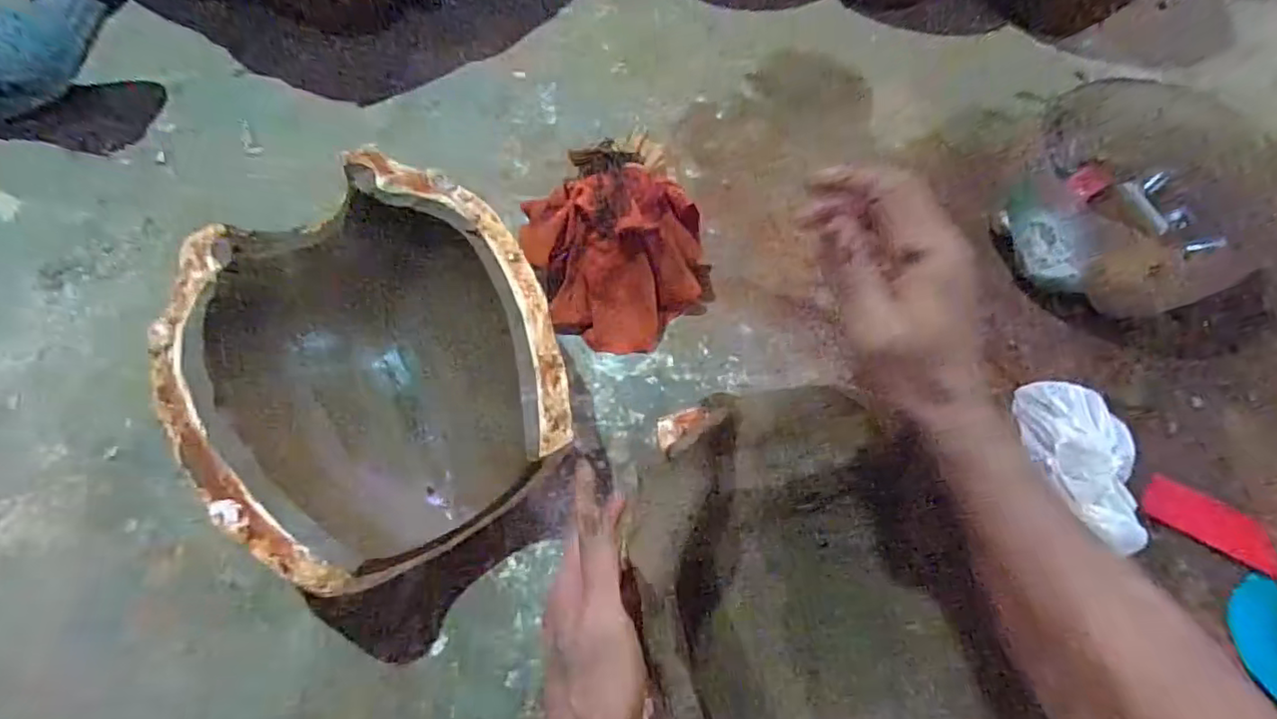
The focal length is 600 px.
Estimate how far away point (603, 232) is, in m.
0.576
